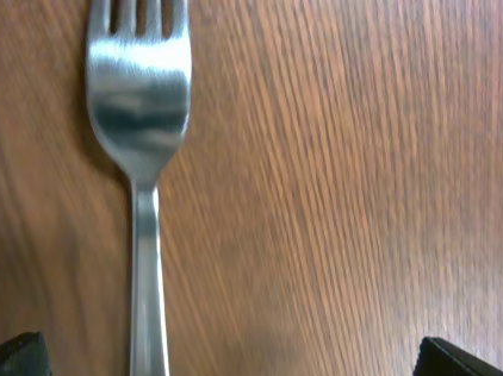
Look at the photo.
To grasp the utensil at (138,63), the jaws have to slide left.
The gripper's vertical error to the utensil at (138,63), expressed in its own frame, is 2.5 inches up.
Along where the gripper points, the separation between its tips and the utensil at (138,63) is 1.8 inches.
